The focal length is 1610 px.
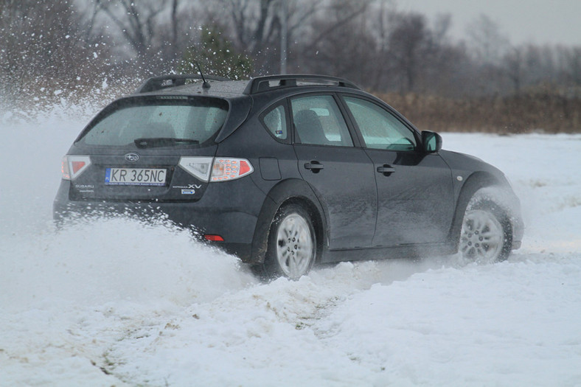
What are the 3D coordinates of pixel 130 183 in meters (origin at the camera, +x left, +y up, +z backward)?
(1.08, 0.07, -10.88)

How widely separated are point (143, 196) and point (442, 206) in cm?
413

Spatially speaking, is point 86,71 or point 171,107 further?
point 86,71

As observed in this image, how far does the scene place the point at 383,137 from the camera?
1345 cm

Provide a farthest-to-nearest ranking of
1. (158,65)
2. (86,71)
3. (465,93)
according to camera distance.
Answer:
(465,93) → (158,65) → (86,71)

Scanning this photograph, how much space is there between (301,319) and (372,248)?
11.0ft

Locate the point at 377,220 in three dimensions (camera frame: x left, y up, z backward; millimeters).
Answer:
(-705, -220, -13023)

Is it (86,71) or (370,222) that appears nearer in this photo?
(370,222)

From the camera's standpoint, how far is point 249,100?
449 inches

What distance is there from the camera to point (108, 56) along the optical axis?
126ft

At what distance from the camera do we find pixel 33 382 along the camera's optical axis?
699 cm

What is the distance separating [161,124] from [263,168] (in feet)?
2.59

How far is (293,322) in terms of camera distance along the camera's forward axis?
378 inches

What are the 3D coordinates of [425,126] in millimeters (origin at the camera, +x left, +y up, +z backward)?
(-5030, 2494, -60031)

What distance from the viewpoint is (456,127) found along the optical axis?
58406 millimetres

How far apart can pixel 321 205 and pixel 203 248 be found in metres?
1.52

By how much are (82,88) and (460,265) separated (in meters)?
15.9

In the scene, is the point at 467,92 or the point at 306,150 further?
the point at 467,92

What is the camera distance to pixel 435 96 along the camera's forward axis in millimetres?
63719

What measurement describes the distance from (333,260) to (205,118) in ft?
6.27

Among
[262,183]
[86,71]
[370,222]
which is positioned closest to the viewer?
[262,183]

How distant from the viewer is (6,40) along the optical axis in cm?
3697

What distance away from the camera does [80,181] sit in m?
11.4
